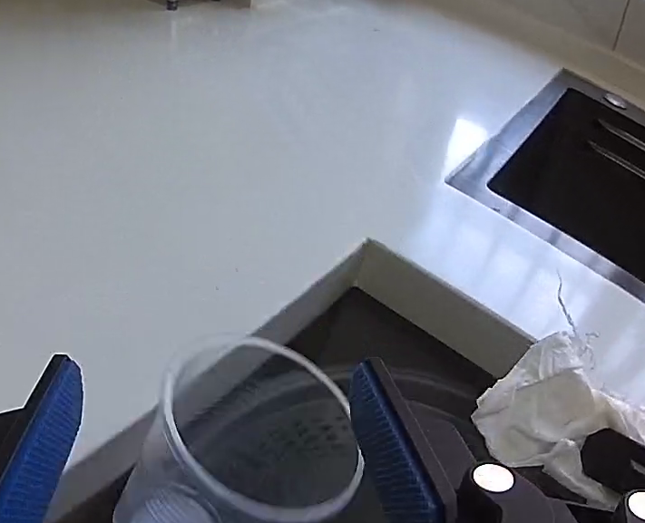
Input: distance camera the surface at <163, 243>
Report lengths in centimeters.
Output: around 27.6 centimeters
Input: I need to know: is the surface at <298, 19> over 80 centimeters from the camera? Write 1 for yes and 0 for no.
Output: 0
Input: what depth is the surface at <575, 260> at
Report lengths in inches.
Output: around 13.4 inches
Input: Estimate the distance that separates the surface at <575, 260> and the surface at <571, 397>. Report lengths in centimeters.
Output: around 18.3 centimeters
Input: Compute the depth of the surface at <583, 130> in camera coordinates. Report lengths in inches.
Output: around 25.5 inches
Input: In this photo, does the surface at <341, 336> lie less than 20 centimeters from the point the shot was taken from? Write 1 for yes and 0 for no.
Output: 0
